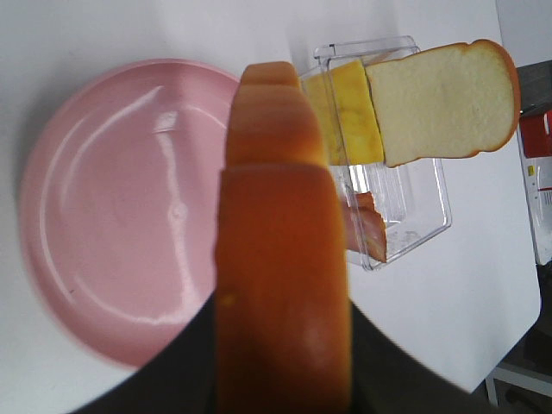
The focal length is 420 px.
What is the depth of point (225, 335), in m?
0.061
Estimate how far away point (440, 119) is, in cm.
39.8
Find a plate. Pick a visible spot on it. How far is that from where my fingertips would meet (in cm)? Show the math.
Where the fingertips would meet: at (274, 299), depth ≈ 12.1 cm
Plate: at (119, 185), depth ≈ 28.9 cm
Forward = object depth − fingertip depth = 28.9 − 12.1 = 16.8 cm
Right of the fingertips ≈ -10.5 cm
Down from the fingertips ≈ -3.3 cm
Total distance = √(forward² + right² + down²) = √(16.8² + (-10.5)² + (-3.3)²) = 20.1 cm
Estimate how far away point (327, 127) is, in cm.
36.5
